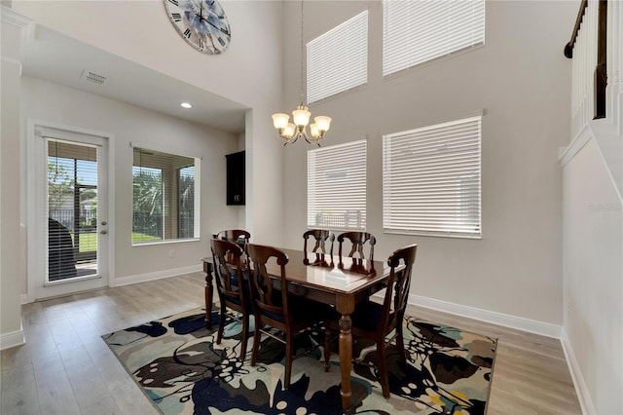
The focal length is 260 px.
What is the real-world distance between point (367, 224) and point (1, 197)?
152 inches

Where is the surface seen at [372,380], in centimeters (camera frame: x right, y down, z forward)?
(44, 124, 188)

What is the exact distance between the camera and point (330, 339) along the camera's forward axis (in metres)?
2.09

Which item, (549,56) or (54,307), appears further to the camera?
(54,307)

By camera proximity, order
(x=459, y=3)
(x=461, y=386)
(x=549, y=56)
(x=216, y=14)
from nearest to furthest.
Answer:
(x=461, y=386) → (x=549, y=56) → (x=459, y=3) → (x=216, y=14)

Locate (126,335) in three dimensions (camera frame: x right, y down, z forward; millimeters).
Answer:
(-1809, 1248, 2555)

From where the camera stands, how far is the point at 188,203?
17.1 ft

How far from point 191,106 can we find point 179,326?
3.41m

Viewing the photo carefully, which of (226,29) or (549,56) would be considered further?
(226,29)

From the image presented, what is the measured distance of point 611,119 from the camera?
126 cm

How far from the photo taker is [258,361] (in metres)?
2.12

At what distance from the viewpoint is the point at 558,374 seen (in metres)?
1.96

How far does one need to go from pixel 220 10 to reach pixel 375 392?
16.6ft

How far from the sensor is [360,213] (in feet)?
12.8

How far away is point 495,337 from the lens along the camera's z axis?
2523 millimetres

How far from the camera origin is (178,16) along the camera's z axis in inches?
136

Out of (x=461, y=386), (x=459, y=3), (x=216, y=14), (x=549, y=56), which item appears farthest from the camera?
(x=216, y=14)

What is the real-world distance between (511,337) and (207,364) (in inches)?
110

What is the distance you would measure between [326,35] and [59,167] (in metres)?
4.52

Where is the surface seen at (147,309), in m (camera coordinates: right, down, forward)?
(-2.04, 1.26, 3.25)

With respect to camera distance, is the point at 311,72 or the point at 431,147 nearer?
the point at 431,147

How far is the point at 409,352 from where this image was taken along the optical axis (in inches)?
88.8

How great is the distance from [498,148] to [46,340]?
15.9 ft
